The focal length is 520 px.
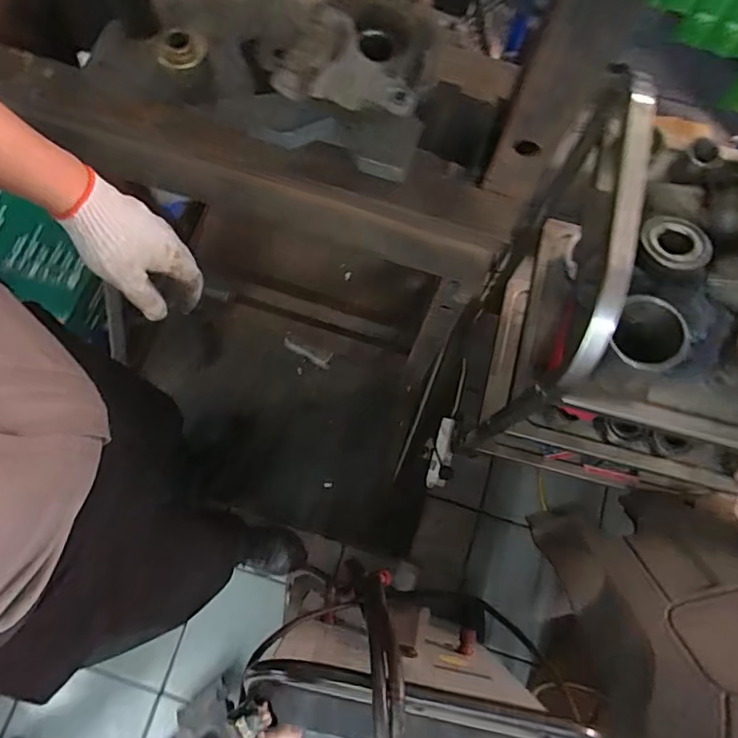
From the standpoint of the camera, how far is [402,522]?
50.30 inches

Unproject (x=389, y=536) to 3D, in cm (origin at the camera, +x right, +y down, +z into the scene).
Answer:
(5.0, 41.5, 127.7)

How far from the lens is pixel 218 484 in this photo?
51.75 inches

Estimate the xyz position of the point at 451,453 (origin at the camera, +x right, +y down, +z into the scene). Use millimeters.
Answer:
(211, 217, 1324)

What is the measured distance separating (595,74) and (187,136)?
0.42 m

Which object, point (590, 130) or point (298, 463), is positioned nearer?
point (590, 130)

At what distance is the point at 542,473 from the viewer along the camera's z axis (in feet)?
4.21

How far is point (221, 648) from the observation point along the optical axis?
48.74 inches

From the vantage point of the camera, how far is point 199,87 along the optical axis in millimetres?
541

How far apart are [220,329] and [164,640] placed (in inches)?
30.62

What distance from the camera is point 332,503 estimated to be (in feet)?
4.31

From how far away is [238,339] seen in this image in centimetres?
135.4

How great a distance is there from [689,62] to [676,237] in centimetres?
105.5

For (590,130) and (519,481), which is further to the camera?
(519,481)

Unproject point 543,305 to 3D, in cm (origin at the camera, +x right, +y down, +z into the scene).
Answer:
(34.1, -12.3, 101.0)

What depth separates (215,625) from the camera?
4.154 feet

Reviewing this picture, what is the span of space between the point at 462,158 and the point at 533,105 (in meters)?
0.29

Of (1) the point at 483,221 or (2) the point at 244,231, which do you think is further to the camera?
(2) the point at 244,231

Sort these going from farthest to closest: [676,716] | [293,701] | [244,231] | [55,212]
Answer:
1. [244,231]
2. [676,716]
3. [293,701]
4. [55,212]

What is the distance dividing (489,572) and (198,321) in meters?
1.00

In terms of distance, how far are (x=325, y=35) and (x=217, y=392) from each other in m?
1.07

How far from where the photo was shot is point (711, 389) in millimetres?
669

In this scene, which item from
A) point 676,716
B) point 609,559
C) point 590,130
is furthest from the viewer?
point 609,559
